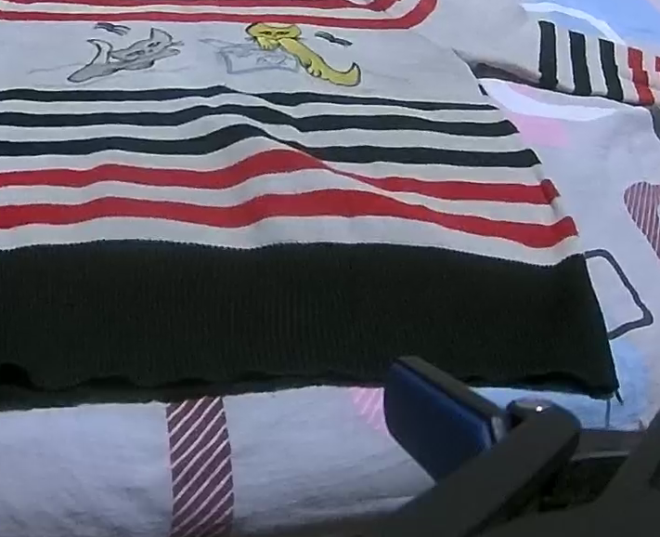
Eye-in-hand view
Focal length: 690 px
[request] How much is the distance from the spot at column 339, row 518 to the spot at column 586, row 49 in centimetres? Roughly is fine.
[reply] 58
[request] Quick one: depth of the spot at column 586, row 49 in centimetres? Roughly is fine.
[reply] 68
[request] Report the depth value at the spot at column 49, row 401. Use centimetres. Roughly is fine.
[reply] 27
